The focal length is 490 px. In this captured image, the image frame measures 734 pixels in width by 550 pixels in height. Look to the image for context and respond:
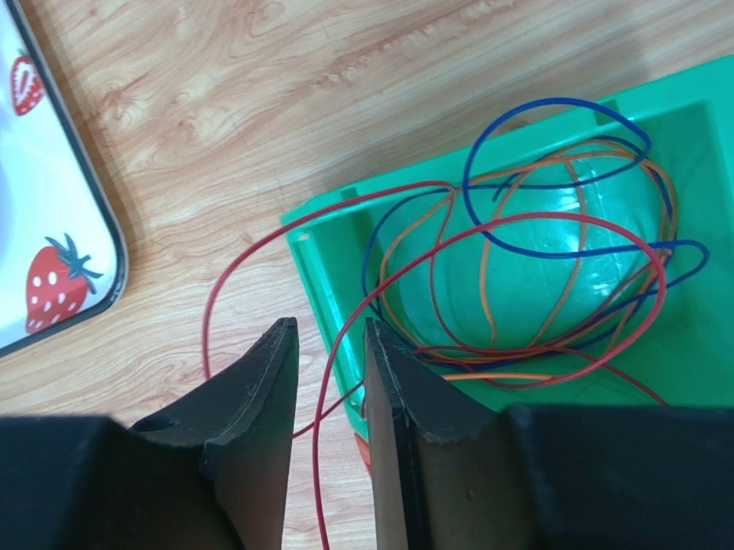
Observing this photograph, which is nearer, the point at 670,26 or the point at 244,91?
the point at 670,26

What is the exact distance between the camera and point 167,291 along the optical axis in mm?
317

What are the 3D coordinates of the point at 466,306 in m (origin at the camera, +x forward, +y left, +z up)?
(0.263, -0.052, -0.017)

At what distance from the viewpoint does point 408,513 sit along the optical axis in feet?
0.203

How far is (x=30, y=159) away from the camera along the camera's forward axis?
32.0cm

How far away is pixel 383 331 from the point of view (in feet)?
0.424

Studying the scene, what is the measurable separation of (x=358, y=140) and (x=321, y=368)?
5.34 inches

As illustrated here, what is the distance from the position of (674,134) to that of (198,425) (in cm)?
19.0

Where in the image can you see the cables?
(573, 276)

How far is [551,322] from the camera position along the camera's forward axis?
25.3 centimetres

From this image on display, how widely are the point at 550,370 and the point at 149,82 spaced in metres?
0.276

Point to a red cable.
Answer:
(316,458)

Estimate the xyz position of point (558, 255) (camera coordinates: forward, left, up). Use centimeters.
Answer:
(24.2, -9.1, 0.9)

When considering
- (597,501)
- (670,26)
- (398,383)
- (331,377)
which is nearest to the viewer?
(597,501)

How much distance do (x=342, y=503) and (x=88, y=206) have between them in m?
0.258

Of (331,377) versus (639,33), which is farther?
(331,377)

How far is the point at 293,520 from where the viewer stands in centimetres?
33.3

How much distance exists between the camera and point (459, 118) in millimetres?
245

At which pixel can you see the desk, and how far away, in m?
(226, 103), 0.276 m

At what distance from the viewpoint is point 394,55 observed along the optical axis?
246 mm
